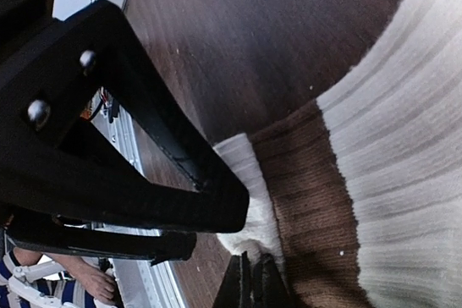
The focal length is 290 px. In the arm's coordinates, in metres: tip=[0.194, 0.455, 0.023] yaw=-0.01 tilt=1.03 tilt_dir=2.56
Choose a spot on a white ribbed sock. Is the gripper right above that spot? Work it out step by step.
White ribbed sock: pixel (430, 132)
Where the gripper would land: (273, 259)
Gap right in the picture: about 0.057 m
Gap up in the picture: about 0.047 m
Picture right, in the arm's axes = (cos(yaw), sin(yaw)) = (cos(-0.01), sin(-0.01)) = (1.000, -0.010)
Picture up, in the arm's axes = (-sin(yaw), cos(yaw)) = (0.010, 1.000)
Move = gap right * picture right + gap up * picture up = 0.057 * (1.000, -0.010) + 0.047 * (0.010, 1.000) = (0.057, 0.046) m
Goal = tip + move = (0.194, 0.455) + (0.057, 0.046) = (0.251, 0.501) m
Distance to move = sqrt(0.057^2 + 0.046^2) = 0.073 m
Lined up (within 0.02 m)? 0.073 >= 0.02, so no
